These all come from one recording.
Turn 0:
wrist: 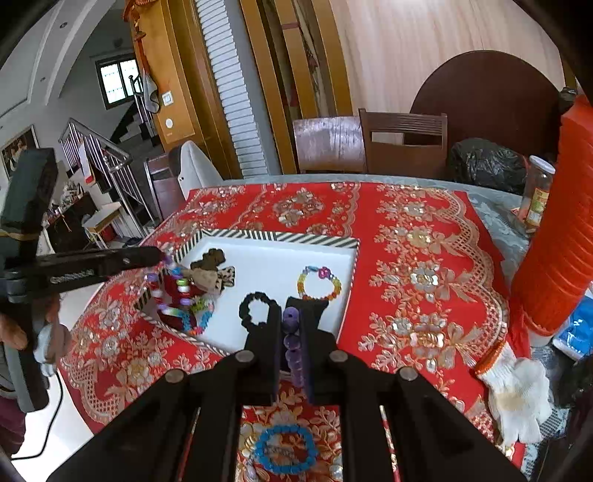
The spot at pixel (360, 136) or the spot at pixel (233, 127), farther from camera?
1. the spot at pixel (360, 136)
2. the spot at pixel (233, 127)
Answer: 2. the spot at pixel (233, 127)
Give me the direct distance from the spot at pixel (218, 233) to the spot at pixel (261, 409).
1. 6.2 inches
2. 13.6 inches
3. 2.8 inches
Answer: 2. 13.6 inches
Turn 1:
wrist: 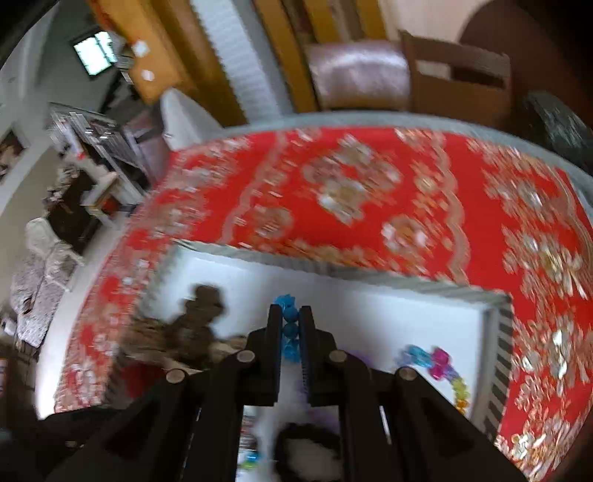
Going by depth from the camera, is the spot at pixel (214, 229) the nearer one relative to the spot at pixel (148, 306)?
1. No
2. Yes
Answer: 1. No
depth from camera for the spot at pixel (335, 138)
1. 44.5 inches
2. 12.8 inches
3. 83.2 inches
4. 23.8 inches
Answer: 2. 12.8 inches
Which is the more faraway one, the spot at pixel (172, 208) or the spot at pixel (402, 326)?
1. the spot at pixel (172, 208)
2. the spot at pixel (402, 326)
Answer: 1. the spot at pixel (172, 208)
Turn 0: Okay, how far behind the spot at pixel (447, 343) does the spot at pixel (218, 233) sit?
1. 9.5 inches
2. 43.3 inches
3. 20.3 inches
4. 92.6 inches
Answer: 1. 9.5 inches
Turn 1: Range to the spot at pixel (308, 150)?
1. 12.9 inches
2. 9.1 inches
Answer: 1. 12.9 inches
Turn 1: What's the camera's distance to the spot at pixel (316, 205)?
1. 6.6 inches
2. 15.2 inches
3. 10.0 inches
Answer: 3. 10.0 inches
